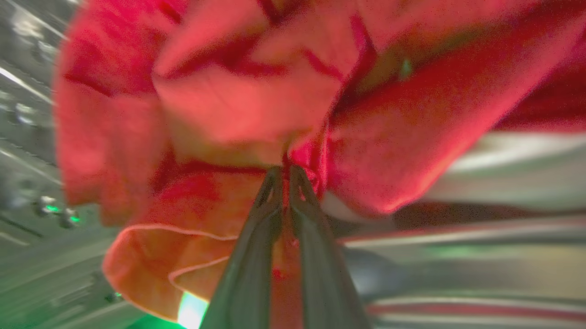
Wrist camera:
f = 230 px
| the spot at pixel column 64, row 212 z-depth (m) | 0.15 |
